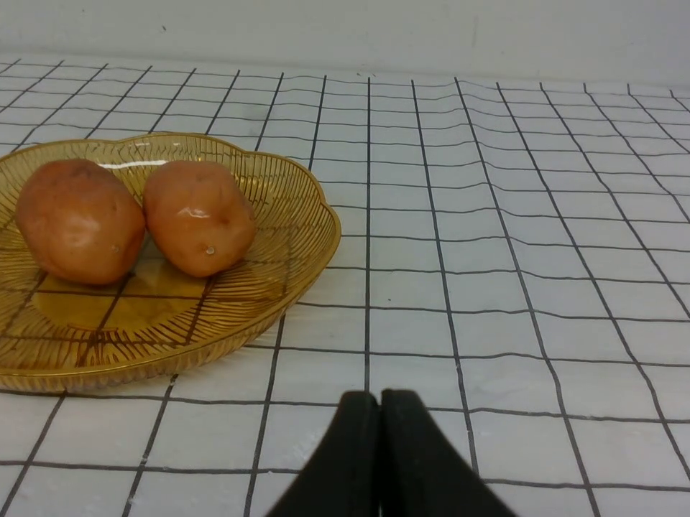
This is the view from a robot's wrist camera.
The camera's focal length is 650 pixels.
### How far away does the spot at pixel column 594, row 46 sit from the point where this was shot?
About 28.9 inches from the camera.

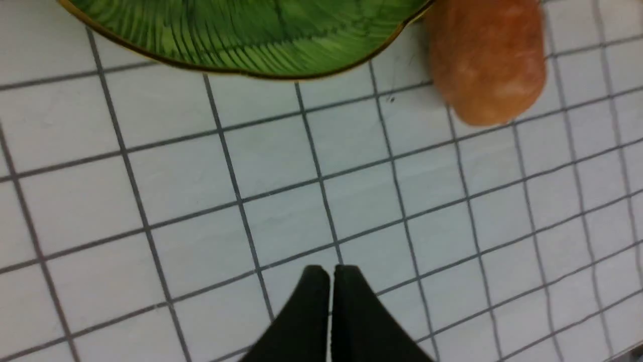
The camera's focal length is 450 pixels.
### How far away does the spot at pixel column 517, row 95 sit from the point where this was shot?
About 10.6 inches from the camera.

